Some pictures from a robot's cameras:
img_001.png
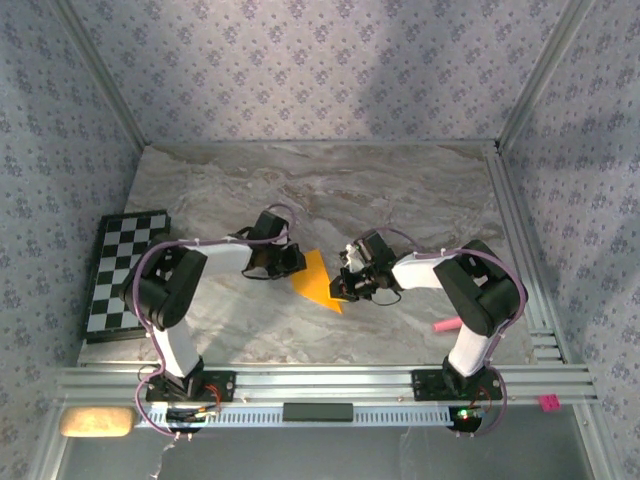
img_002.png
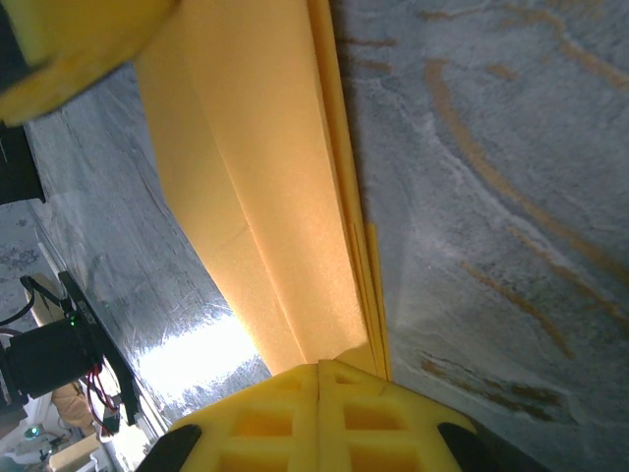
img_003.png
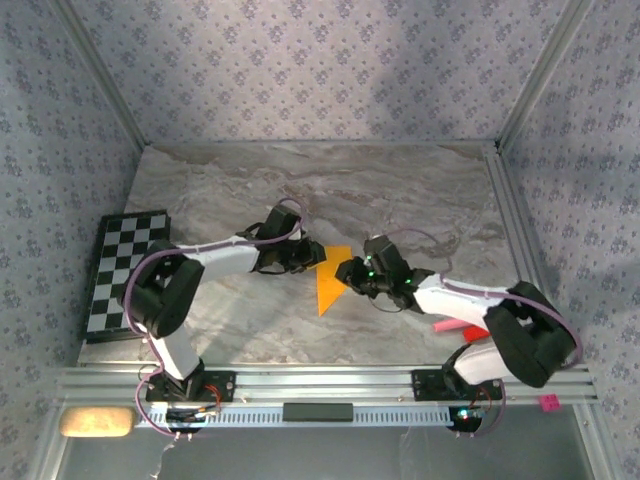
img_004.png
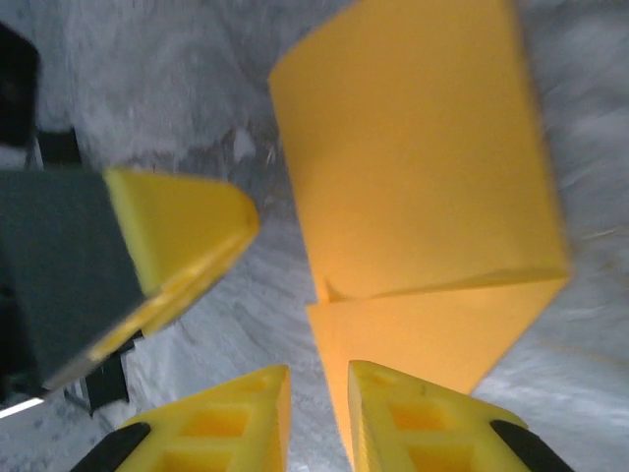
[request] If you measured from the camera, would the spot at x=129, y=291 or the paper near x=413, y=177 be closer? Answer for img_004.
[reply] It's the spot at x=129, y=291.
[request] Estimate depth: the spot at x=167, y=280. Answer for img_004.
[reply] Depth: 100 mm.
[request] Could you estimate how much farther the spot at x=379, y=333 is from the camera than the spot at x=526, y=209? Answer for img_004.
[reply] 47 mm more distance.
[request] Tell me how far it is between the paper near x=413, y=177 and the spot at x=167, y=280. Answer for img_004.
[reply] I get 88 mm.
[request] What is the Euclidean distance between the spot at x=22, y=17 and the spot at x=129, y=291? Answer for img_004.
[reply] They're about 753 mm apart.
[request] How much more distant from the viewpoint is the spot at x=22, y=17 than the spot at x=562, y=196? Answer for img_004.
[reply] 505 mm farther.
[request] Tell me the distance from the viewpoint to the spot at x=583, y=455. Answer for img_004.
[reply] Approximately 108 mm.
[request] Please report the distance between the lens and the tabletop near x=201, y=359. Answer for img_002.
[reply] It's 165 mm away.
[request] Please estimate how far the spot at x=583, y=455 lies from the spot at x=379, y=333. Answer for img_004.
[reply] About 73 mm apart.
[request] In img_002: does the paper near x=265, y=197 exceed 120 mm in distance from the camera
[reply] No
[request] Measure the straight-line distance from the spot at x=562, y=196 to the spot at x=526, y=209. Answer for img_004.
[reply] They're about 10 mm apart.
